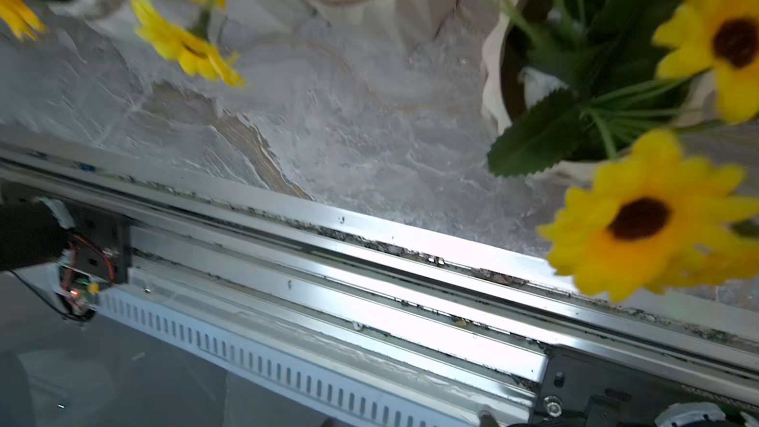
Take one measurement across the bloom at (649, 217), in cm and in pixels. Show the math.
Physical size ≈ 2.6 cm
Edge pixels: (610, 161), (678, 260)
Size in pixels = √((678 - 610)² + (260 - 161)²) = 120 px
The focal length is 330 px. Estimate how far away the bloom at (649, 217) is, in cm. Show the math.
Depth = focal length × physical size / size in pixels = 330 × 2.6 / 120 = 7.2 cm
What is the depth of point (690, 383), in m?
0.198
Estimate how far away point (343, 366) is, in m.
0.278
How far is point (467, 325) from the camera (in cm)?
24.3
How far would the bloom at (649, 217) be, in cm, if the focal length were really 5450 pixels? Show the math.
Depth = focal length × physical size / size in pixels = 5450 × 2.6 / 120 = 118.1 cm
